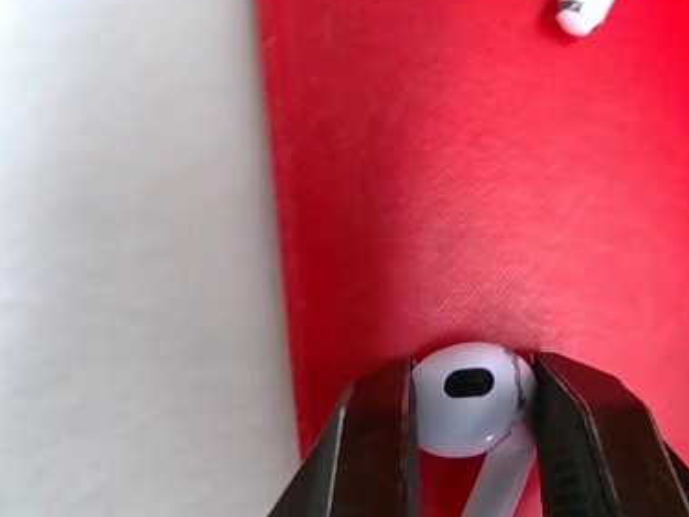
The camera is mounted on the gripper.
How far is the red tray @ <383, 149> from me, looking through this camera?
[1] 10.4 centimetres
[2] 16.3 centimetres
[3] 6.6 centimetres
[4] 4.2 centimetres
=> [1]
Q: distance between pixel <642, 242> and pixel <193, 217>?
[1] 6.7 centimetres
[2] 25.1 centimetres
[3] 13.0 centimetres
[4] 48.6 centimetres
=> [1]
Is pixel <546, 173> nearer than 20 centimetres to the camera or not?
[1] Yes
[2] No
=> [1]
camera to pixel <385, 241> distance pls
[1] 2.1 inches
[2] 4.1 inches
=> [2]
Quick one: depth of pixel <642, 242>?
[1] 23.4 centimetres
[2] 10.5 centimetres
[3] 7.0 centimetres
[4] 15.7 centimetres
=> [2]
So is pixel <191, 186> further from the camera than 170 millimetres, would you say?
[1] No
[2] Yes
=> [1]
